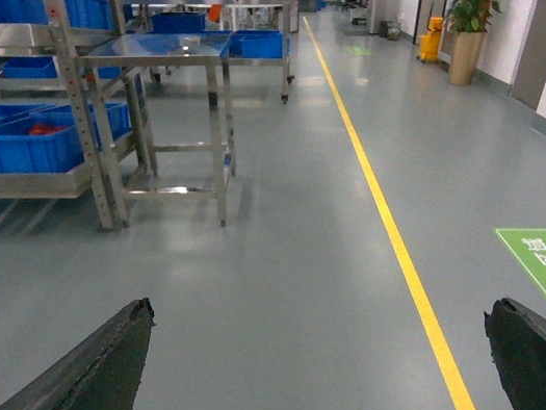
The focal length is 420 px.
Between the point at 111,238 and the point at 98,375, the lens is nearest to the point at 98,375.
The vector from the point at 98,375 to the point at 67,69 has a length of 5.8 feet.
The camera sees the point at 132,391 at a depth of 0.3 feet.
